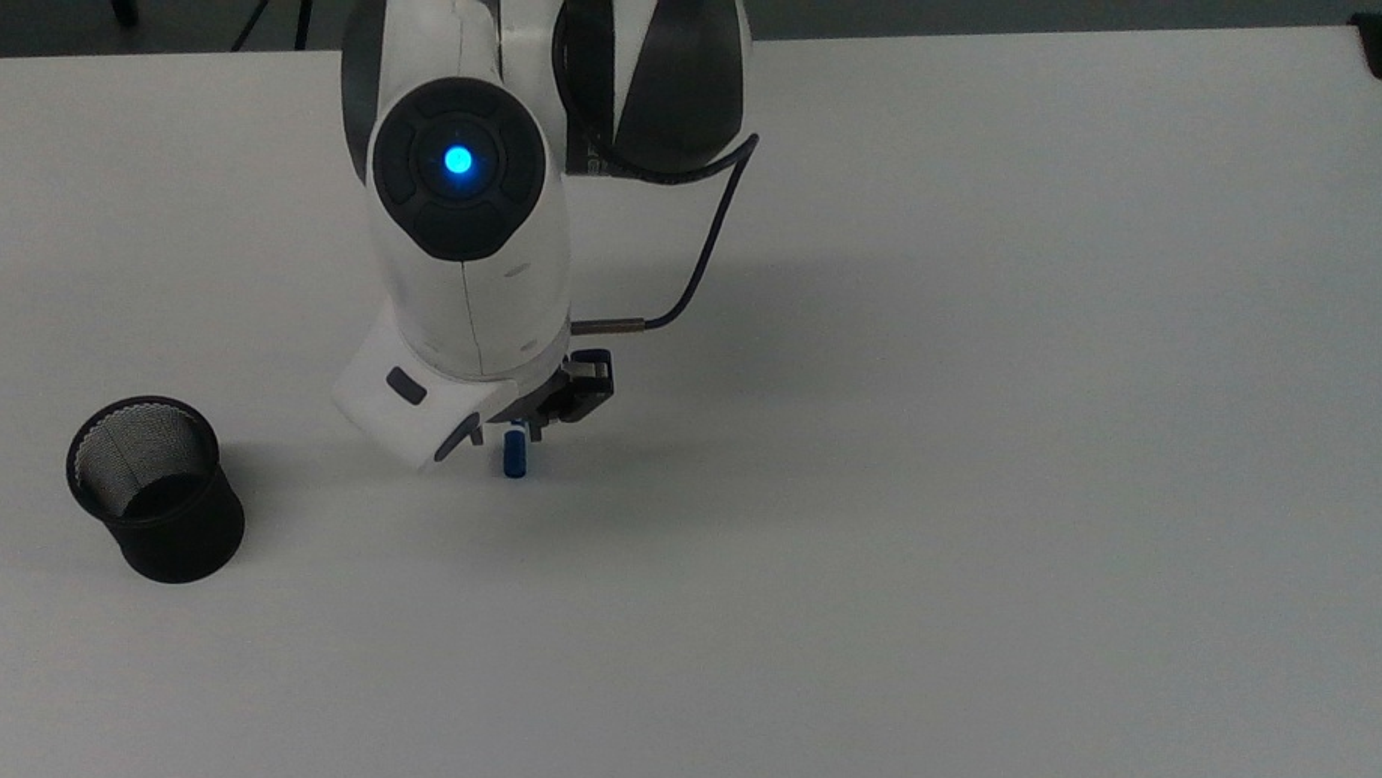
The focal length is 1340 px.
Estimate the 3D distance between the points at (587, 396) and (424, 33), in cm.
26.9
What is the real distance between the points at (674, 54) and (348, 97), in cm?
14.4
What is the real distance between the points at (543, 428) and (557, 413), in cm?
3.4
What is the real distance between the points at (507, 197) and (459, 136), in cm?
3.1
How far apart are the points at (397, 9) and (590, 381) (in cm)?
26.2
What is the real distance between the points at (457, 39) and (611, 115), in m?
0.074
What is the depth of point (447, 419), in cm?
65.7
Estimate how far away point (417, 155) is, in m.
0.526
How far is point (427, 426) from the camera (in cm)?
65.8
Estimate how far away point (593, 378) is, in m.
0.781
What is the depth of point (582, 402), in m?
0.801
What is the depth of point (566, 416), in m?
0.825
